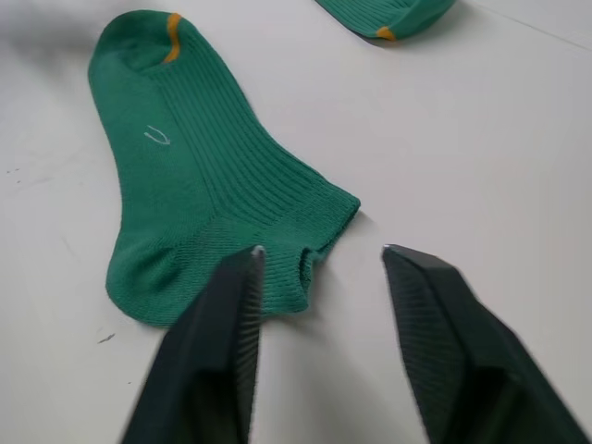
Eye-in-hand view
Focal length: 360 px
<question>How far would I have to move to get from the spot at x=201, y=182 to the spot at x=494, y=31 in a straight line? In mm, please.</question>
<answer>The spot at x=201, y=182 and the spot at x=494, y=31 are 191 mm apart.</answer>
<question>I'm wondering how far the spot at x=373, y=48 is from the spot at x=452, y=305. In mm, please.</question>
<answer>A straight line from the spot at x=452, y=305 to the spot at x=373, y=48 would be 184 mm long.</answer>
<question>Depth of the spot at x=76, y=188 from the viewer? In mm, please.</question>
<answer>Along the camera's viewing axis, the spot at x=76, y=188 is 169 mm out.</answer>
